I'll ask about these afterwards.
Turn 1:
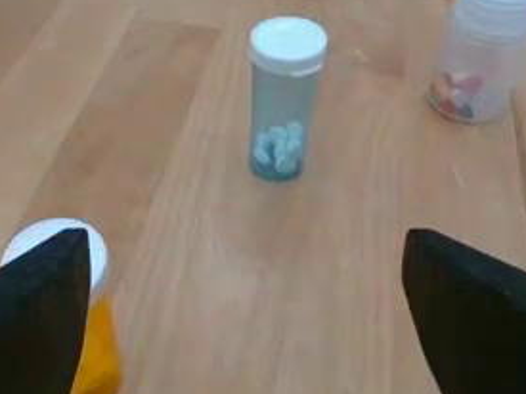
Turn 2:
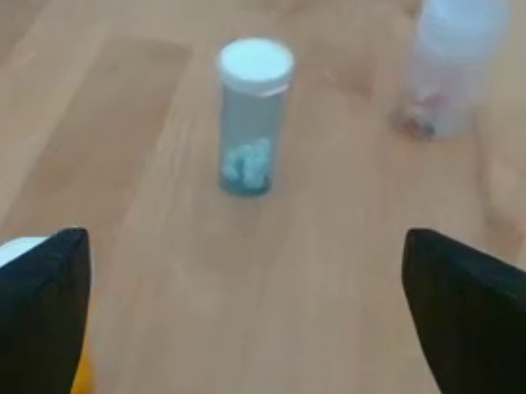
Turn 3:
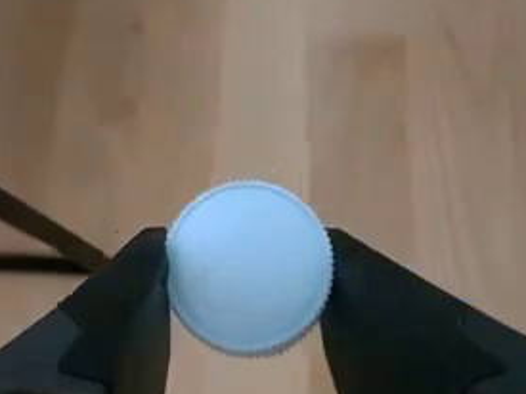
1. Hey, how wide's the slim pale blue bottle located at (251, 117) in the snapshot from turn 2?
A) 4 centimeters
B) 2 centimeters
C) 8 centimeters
B
